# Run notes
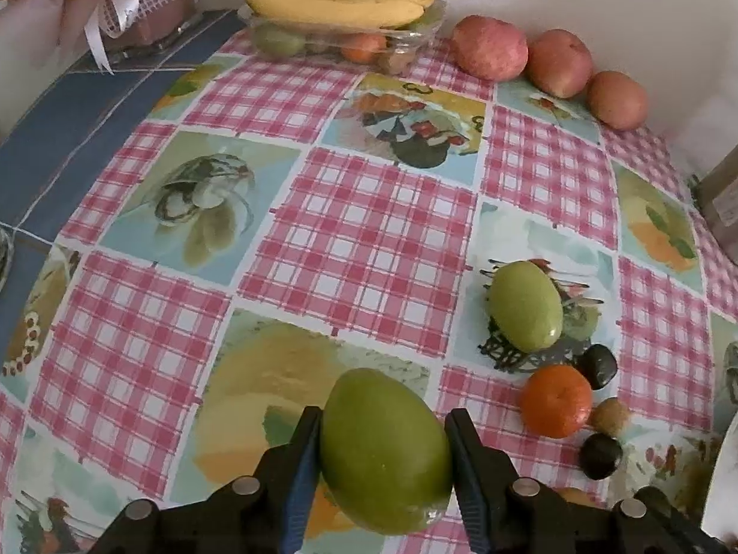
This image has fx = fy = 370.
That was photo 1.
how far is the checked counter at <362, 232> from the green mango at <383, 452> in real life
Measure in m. 0.156 m
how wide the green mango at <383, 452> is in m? 0.036 m
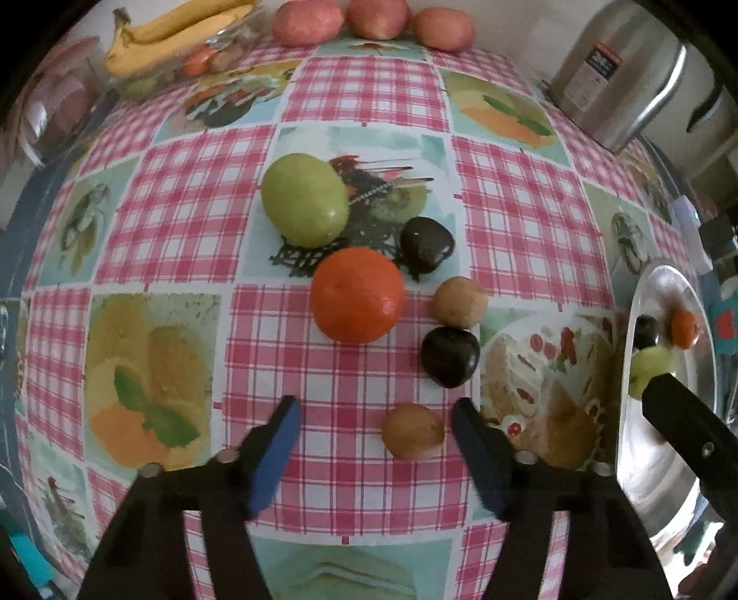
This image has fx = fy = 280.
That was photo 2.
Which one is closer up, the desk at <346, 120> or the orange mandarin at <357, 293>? the orange mandarin
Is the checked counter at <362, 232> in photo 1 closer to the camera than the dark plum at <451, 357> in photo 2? no
